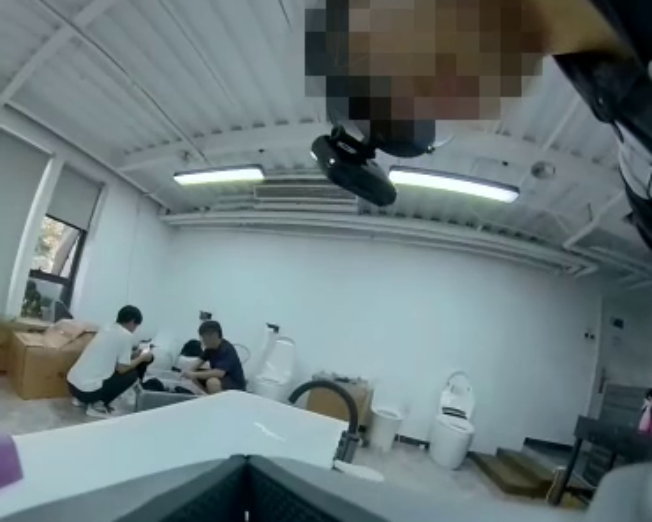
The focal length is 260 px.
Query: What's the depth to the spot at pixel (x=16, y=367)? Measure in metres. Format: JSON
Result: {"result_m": 1.07}
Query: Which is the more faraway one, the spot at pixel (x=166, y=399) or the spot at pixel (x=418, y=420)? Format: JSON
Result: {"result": "spot at pixel (x=418, y=420)"}
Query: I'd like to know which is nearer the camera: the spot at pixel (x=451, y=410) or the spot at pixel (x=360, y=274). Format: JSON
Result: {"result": "spot at pixel (x=451, y=410)"}
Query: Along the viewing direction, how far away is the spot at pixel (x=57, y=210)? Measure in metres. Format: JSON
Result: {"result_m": 2.28}
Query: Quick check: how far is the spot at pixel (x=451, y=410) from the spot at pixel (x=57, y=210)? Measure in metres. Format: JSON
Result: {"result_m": 5.43}
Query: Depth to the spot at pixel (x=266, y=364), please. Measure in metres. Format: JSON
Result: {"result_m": 3.20}
